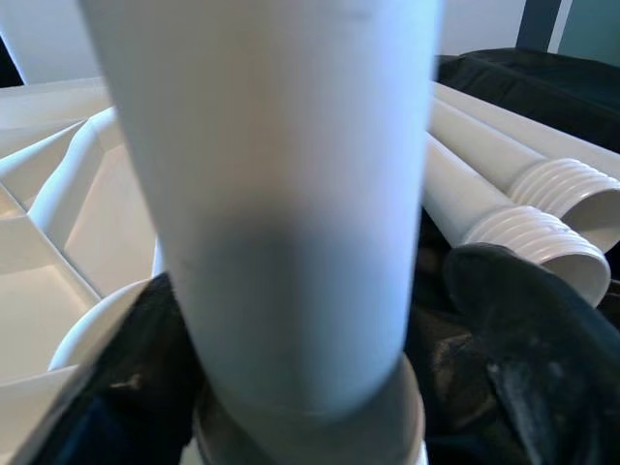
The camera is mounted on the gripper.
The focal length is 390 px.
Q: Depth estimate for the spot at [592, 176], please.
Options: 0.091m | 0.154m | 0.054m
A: 0.154m
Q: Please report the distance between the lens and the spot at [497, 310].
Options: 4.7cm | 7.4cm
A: 7.4cm
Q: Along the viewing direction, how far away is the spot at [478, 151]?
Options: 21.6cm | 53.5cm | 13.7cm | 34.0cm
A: 21.6cm
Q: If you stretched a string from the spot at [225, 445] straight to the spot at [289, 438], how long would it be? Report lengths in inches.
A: 0.5in
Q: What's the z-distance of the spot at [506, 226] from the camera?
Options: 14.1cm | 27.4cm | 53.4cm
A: 14.1cm
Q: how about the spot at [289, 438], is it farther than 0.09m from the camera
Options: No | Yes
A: No
